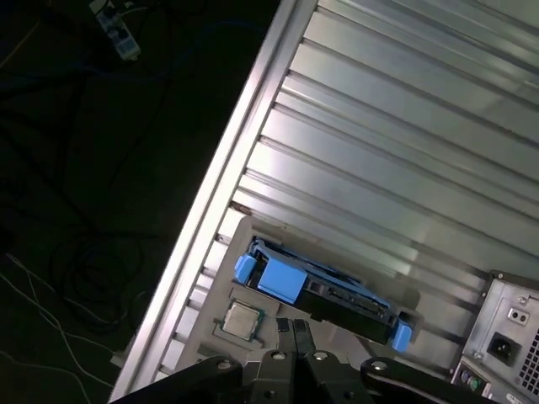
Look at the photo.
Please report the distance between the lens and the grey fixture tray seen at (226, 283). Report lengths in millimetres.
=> 358 mm
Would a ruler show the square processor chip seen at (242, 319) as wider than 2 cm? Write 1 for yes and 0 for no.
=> 1
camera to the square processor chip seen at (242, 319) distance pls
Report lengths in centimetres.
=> 34.9 cm
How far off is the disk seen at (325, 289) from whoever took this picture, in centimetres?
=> 21.5 cm
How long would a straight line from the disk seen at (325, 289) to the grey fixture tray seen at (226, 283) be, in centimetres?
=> 16.7 cm
